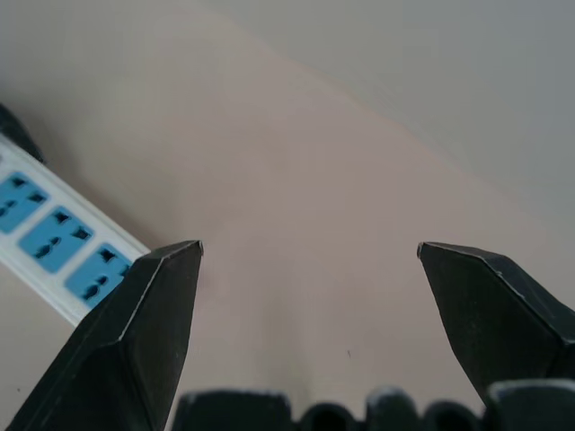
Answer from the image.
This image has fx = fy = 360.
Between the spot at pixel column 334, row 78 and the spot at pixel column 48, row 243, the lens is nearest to the spot at pixel column 48, row 243.
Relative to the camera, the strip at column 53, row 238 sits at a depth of twenty-two centimetres.
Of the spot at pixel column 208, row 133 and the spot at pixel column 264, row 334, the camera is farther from the spot at pixel column 208, row 133.
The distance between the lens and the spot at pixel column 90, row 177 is twenty-eight centimetres.
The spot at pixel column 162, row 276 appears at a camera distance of seven centimetres.
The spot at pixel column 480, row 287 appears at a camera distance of eight centimetres.
